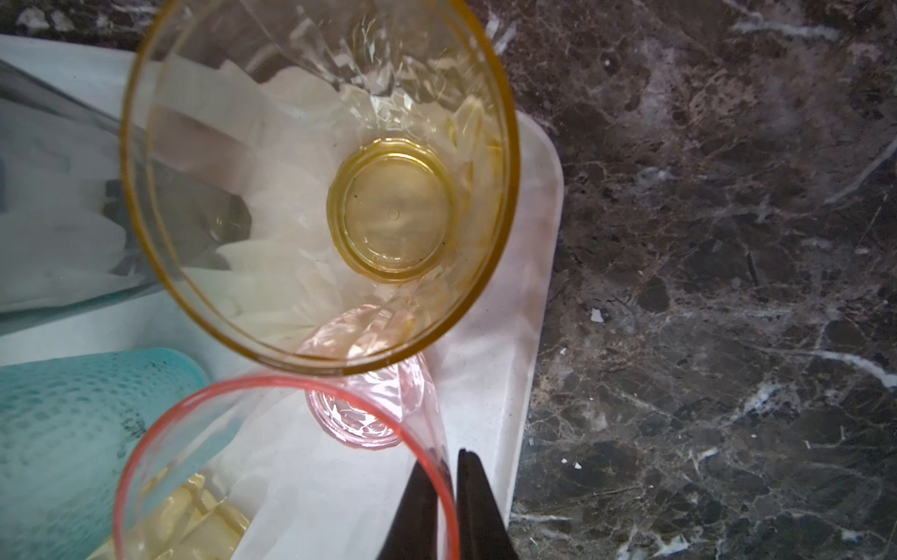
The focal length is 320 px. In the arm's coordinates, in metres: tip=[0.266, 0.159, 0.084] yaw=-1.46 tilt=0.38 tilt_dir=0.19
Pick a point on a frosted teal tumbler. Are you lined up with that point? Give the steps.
Frosted teal tumbler: pixel (79, 407)
Spot straight below the gripper: (450, 378)
Gap right in the image: about -0.127 m
Gap up in the image: about 0.010 m, after correcting for the viewing angle (in raw pixels, the point is below the landing spot)
Image right, in the arm's axes = (cos(yaw), sin(yaw)) = (cos(-1.46), sin(-1.46)) = (0.111, -0.994)
Image up, in the arm's axes = (-sin(yaw), cos(yaw)) = (0.994, 0.111)
Move = gap right * image right + gap up * image up = -0.127 * (0.111, -0.994) + 0.010 * (0.994, 0.111) = (-0.004, 0.127) m
New position = tip + move = (0.266, 0.159) + (-0.004, 0.127) = (0.262, 0.286) m
Distance to move = sqrt((-0.004)^2 + 0.127^2) = 0.127 m
Lined up (within 0.02 m)? 0.127 >= 0.02, so no
